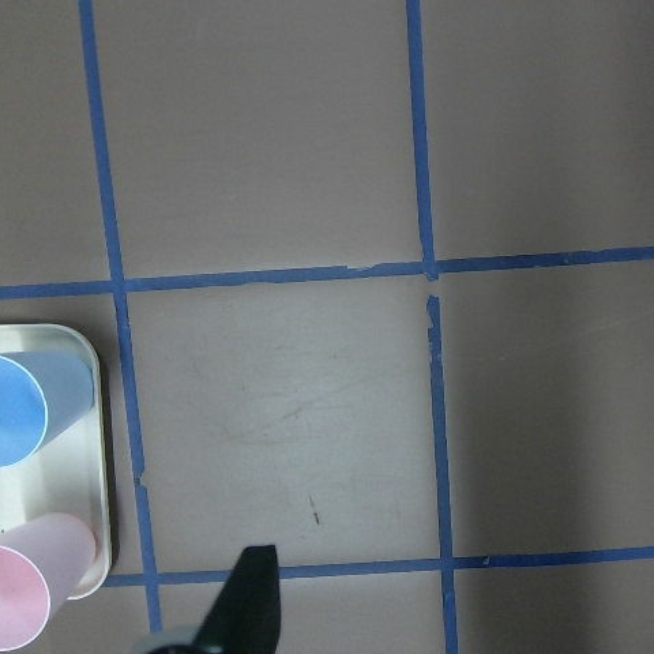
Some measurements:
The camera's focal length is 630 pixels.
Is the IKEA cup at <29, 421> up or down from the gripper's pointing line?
Move down.
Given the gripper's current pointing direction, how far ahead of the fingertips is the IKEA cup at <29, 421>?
Estimated 0.308 m.
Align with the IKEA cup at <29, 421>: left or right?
left
